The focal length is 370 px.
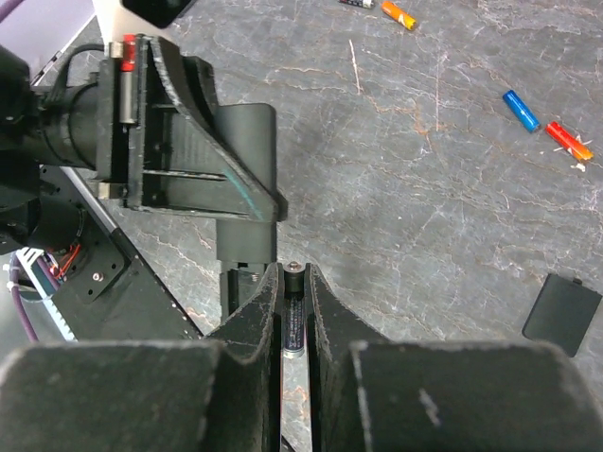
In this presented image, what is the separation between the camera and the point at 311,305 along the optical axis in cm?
10.3

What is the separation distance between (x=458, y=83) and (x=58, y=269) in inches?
19.27

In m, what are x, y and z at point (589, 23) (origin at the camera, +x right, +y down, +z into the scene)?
(0.263, -0.185, 0.337)

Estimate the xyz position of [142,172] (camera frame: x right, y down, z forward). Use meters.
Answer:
(-0.092, -0.031, 0.212)

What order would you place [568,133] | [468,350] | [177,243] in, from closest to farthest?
[468,350]
[568,133]
[177,243]

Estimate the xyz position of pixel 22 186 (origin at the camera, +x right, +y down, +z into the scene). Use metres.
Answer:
(-0.208, -0.029, 0.271)

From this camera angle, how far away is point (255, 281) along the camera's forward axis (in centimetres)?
22.7

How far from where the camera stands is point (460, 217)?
33.2 cm

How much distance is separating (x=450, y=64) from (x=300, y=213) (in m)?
0.21

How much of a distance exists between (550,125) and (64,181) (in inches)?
21.10

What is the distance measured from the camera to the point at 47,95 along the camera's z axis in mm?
235

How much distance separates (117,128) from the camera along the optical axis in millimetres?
213

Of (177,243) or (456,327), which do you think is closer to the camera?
(456,327)

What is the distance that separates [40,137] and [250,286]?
0.559 ft

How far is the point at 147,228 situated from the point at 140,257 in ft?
0.11

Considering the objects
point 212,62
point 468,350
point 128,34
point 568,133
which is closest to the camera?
point 468,350

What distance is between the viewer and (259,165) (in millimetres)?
216

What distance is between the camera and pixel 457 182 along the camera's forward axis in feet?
1.11

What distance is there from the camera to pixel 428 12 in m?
0.38

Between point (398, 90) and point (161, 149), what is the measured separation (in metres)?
0.25

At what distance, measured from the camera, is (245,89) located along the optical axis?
0.43 metres

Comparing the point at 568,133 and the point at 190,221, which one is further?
the point at 190,221

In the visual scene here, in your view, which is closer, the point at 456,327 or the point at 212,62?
the point at 456,327
